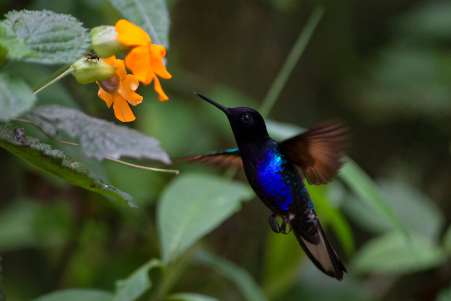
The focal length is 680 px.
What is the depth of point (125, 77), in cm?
31.7
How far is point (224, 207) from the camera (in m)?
0.46
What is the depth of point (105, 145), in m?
0.28
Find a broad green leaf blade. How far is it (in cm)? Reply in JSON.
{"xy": [97, 134], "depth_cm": 28.0}
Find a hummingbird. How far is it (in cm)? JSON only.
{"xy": [286, 175], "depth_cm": 37.4}
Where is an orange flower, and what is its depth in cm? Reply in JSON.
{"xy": [143, 56], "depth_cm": 29.3}
